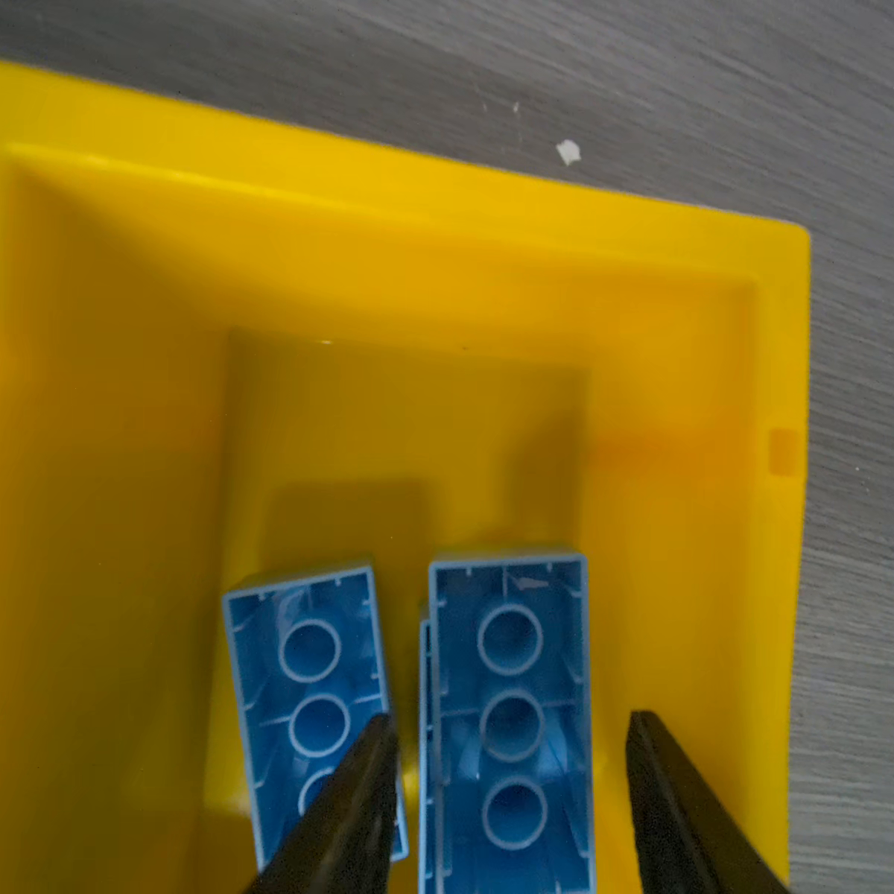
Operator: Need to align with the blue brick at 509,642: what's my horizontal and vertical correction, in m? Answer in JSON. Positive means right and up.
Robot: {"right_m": -0.001, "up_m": 0.009}
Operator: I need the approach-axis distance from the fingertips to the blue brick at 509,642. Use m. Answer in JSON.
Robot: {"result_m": 0.012}
